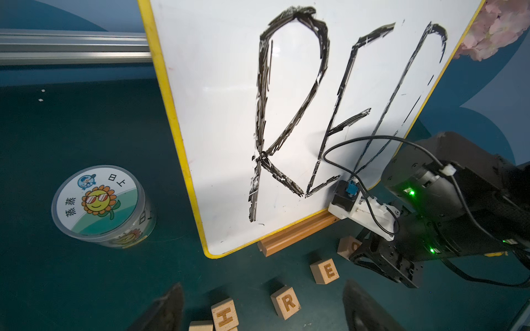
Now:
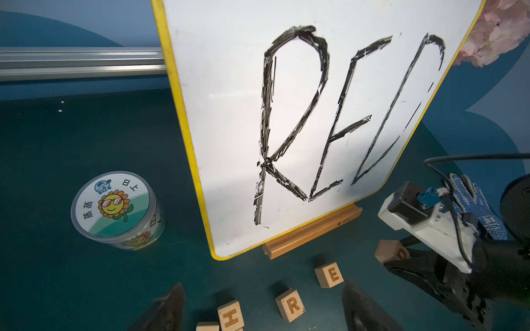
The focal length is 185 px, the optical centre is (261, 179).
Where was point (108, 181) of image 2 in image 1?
[93, 176]
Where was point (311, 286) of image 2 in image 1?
[306, 282]
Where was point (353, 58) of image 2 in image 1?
[354, 45]
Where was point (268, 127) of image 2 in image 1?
[264, 119]
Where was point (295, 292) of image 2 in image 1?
[290, 289]
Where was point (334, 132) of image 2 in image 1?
[333, 126]
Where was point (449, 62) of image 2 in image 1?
[450, 54]
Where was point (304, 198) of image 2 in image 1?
[300, 194]
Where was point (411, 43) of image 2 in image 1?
[414, 32]
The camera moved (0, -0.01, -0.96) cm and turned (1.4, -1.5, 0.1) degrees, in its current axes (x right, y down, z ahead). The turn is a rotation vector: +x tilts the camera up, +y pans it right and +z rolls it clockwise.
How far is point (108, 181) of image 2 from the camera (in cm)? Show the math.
Match in image 1: (93, 176)
Lens distortion: small
Without the rotation = (93, 176) rotated by (-1.4, 1.5, -0.1) degrees = (102, 181)
Parallax in x = 102 - 108 = -6 px, too small to triangulate
Depth ~ 22.7 cm
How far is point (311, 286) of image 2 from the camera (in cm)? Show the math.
Match in image 1: (306, 282)
Lens distortion: small, but non-square pixels can throw off triangulation
Depth ~ 31.6 cm
